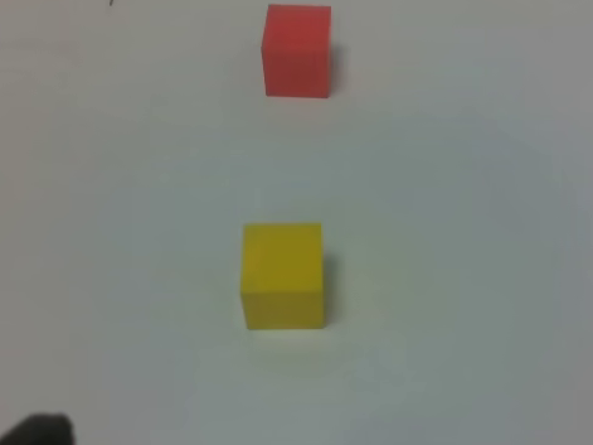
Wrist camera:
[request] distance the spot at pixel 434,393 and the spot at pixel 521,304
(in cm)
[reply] 7.0 centimetres
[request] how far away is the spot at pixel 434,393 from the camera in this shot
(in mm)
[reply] 360 millimetres
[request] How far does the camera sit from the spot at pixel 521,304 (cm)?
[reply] 38.9 centimetres
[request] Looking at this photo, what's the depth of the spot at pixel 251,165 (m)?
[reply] 0.452 metres
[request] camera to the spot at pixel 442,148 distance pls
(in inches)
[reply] 18.0 inches
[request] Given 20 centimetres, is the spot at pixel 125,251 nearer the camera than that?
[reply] Nope
